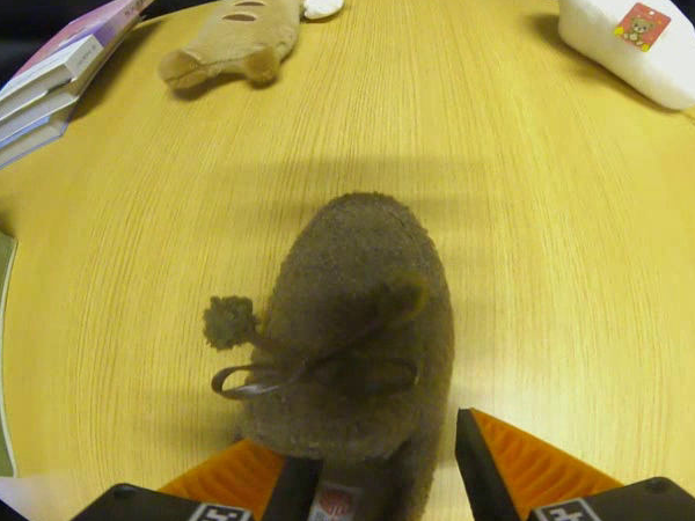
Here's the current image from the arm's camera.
Operator: How much farther into the scene does the plush toy at <246, 29> lie than the pale wooden worktop at <570, 280>?
Robot: The distance from the camera to the plush toy at <246, 29> minus the distance to the pale wooden worktop at <570, 280> comes out to 2.6 inches.
Operator: Say whether the spot at pixel <141, 284> is located less than 20 inches from the camera that shot this. Answer yes or no.
Robot: Yes.
Operator: I'd like to know the distance between the pale wooden worktop at <570, 280> and the spot at pixel <458, 374>.
Robot: A straight line from the pale wooden worktop at <570, 280> to the spot at pixel <458, 374> would be 3.8 inches long.
Operator: Of the spot at pixel <536, 148> and the spot at pixel <629, 339>, which one is farther from the camera?
Robot: Comparing the spot at pixel <536, 148> and the spot at pixel <629, 339>, the more distant object is the spot at pixel <536, 148>.
